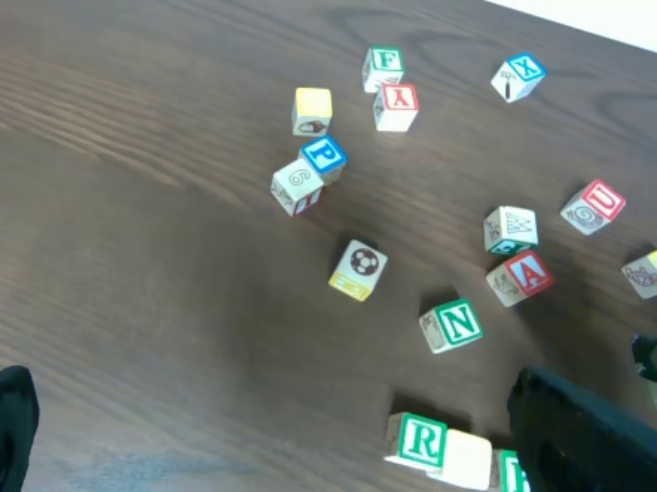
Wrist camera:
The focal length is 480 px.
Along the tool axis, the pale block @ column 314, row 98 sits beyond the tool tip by 35.5 centimeters.
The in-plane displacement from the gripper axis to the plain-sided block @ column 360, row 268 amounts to 6.7 centimeters to the right and 11.2 centimeters down.
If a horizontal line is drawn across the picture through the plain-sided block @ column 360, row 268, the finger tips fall below it.
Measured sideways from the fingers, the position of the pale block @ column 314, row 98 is 3.9 centimeters to the right.
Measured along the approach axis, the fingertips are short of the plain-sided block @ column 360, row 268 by 23.4 centimeters.
